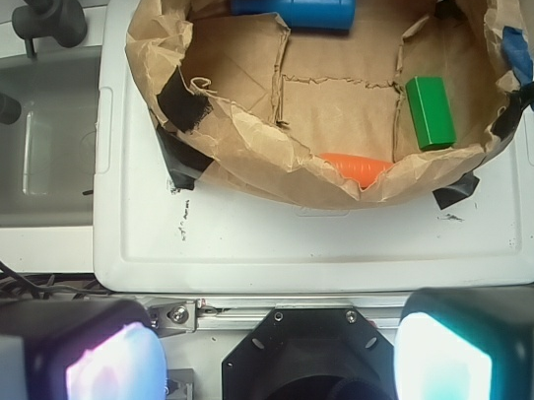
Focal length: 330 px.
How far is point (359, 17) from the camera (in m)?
0.29
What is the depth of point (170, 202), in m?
0.28
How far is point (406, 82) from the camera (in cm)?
28.2
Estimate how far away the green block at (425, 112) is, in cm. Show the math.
Actual size: about 3.1 cm
Edges: (412, 116), (448, 108)
Size in the image = sqrt((448 - 412)^2 + (116 - 108)^2) = 37 px
Distance from the camera = focal length * actual size / size in the image = 330 * 3.1 / 37 = 27.6 cm
